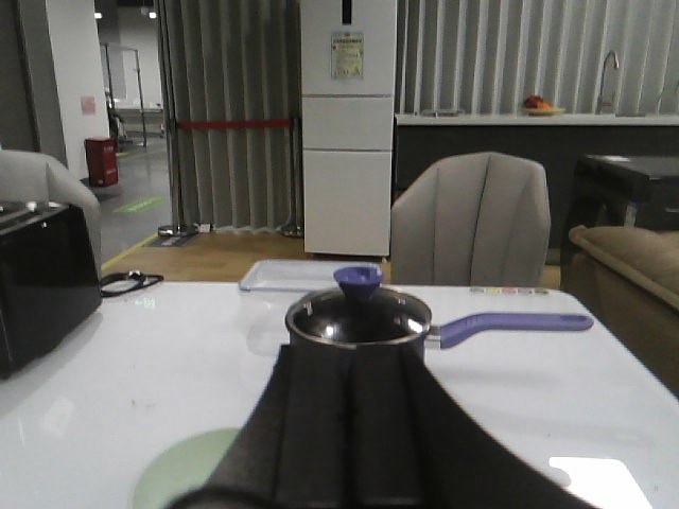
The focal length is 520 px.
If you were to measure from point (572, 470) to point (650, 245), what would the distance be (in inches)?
44.46

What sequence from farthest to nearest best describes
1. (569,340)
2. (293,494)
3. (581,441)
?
(569,340), (581,441), (293,494)

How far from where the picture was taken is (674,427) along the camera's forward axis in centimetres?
55.7

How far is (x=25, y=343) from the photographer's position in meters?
0.66

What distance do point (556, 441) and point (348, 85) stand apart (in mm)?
3003

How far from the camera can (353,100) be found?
3.31 m

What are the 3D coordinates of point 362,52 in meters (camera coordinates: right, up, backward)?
(0.162, 1.167, -3.223)

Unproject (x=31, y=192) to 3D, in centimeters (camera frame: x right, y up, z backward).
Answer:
(-95.8, 15.7, -165.7)

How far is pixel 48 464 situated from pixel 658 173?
1888 mm

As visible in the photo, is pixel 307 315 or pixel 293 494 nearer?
pixel 293 494

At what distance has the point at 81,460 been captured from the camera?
0.51 m

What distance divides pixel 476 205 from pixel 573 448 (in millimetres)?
1172

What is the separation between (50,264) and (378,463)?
2.394 feet

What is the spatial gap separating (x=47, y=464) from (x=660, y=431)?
0.62 m

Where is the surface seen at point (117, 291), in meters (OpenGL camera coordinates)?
(-0.381, -0.085, -0.916)

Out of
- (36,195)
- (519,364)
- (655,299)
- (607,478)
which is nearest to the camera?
(607,478)

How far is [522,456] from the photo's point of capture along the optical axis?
0.51m

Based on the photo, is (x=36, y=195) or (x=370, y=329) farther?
(x=36, y=195)

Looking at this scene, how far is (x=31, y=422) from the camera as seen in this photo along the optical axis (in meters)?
0.57

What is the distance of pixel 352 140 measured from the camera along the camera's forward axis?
3.38 meters

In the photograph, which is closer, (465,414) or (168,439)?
(465,414)

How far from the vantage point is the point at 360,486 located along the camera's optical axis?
75 millimetres

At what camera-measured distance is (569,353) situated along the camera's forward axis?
0.72 meters
